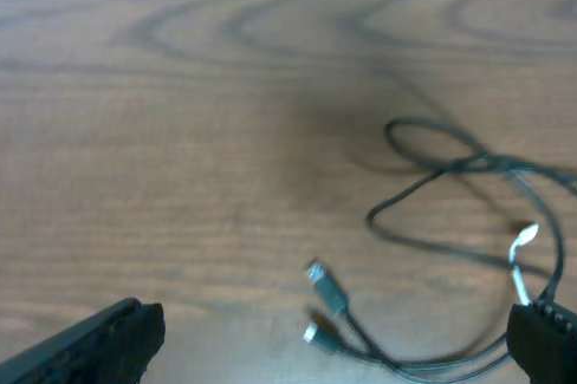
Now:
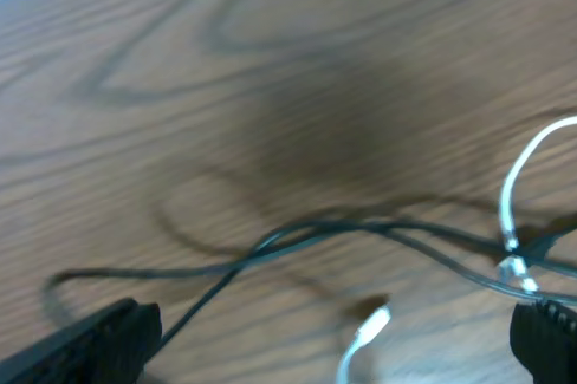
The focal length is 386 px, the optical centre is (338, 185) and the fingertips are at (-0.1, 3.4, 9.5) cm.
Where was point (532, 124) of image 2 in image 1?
out of view
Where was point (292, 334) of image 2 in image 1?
[466, 226]
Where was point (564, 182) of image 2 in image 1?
out of view
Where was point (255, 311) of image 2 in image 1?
[443, 204]
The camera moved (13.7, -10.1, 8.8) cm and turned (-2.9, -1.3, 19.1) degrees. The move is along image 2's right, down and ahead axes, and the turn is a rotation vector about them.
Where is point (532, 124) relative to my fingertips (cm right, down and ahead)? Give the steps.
Match in image 1: out of view, so can't triangulate
Depth ≈ 22.4 cm
Right of the camera ≈ 11.4 cm
Down from the camera ≈ -3.6 cm
Offset = (right, down, depth) − fingertips = (11.4, -3.6, 22.4) − (-0.1, 3.4, 9.5) = (11.5, -7.0, 12.9) cm
Is that point where the fingertips would close? no
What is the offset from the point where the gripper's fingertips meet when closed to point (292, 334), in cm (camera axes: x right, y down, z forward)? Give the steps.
Match in image 1: (466, 226)
Lens distortion: small
Corrected for the turn = (466, 226) rotated by (2.9, 1.3, -19.1) degrees = (479, 161)
Parallax in x = 479 − 292 = 187 px
Pixels from centre = 479 − 338 = 141 px
Depth = (focal length × move right − pixels from centre × move ahead) ÷ parallax = (386 × 13.7 − 141 × 8.8) ÷ 187 = (5288.2 − 1240.8) ÷ 187 = 4047.4 ÷ 187 = 21.6 cm
Right of the camera = (x − centre x) × depth ÷ focal length = (292 − 338) × 21.6 ÷ 386 = -2.6 cm
Down from the camera = (y − centre y) × depth ÷ focal length = (334 − 185) × 21.6 ÷ 386 = 8.3 cm
Offset = (right, down, depth) − fingertips = (-2.6, 8.3, 21.6) − (-0.1, 3.4, 9.5) = (-2.5, 4.9, 12.1) cm
Is that point where the fingertips would close? no
